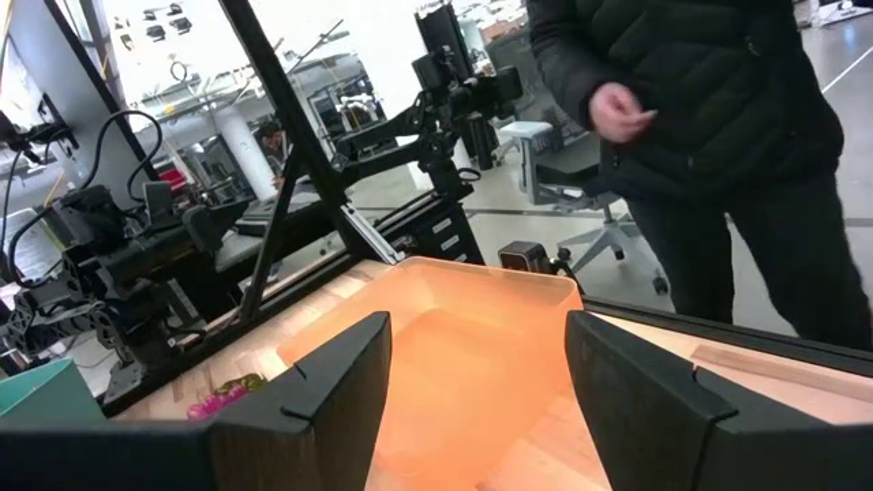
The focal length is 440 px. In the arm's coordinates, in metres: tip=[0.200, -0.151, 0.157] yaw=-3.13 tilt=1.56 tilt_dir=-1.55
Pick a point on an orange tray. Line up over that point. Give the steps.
Orange tray: pixel (469, 334)
Where the gripper would land: below the picture
Offset right in the picture ≈ -0.051 m
Offset up in the picture ≈ 0.286 m
Picture right, in the arm's axes = (cos(yaw), sin(yaw)) = (cos(-3.13), sin(-3.13)) = (-1.000, -0.012)
Picture up, in the arm's axes = (-sin(yaw), cos(yaw)) = (0.012, -1.000)
Move = offset right * picture right + offset up * picture up = -0.051 * (-1.000, -0.012) + 0.286 * (0.012, -1.000) = (0.054, -0.285) m
Goal = tip + move = (0.200, -0.151) + (0.054, -0.285) = (0.254, -0.436) m
Distance to move = sqrt(0.054^2 + (-0.285)^2) = 0.290 m
Already lined up (within 0.02 m)? 0.290 >= 0.02, so no
